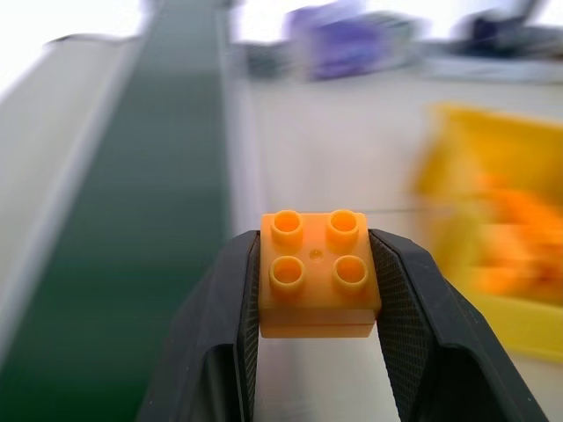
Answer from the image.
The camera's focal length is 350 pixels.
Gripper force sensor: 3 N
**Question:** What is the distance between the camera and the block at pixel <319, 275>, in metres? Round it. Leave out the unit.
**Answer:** 0.09

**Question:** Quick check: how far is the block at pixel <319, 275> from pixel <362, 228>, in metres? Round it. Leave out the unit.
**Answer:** 0.02

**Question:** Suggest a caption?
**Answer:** A robot gripper holds an orange toy brick above a work surface.

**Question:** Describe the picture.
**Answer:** Two dark gripper fingers hold an orange brick with four round studs, with a dark green strip on the left and a yellow container of orange items on the right, both blurred.

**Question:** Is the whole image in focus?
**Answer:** No, the gripper and what it holds are fairly sharp, but the background is very blurry.

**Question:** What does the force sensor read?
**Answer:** The gripper force sensor reads 3 N.

